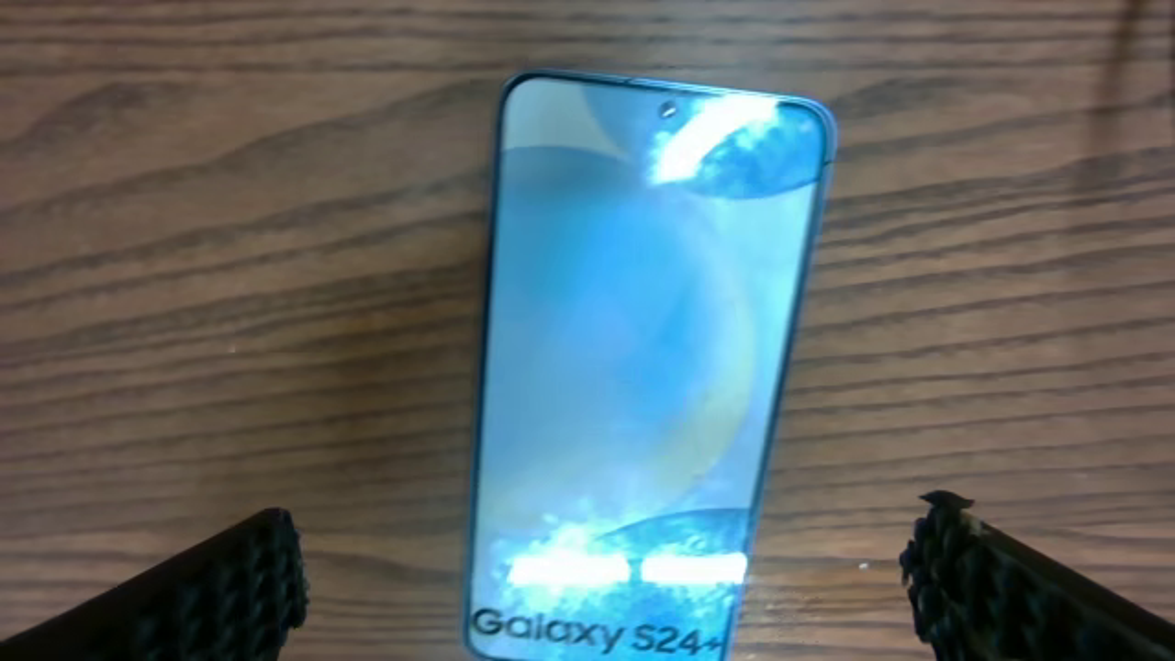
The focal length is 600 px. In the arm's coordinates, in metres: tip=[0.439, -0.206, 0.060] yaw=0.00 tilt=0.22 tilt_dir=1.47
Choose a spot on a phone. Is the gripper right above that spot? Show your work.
Phone: at (663, 175)
Going straight down, the gripper lands at: (580, 415)
Error right in the image ≈ 0.019 m
Error up in the image ≈ 0.058 m
Image right, in the arm's axes = (cos(yaw), sin(yaw)) = (cos(0.00), sin(0.00)) = (1.000, 0.000)
Image up, in the arm's axes = (-sin(yaw), cos(yaw)) = (0.000, 1.000)
Move = error right × image right + error up × image up = 0.019 × (1.000, 0.000) + 0.058 × (0.000, 1.000) = (0.019, 0.058) m
New position = tip + move = (0.439, -0.206) + (0.019, 0.058) = (0.458, -0.148) m
Distance to move = √(0.019² + 0.058²) = 0.061 m
Lined up (within 0.02 m)? 0.061 ≥ 0.02, so no
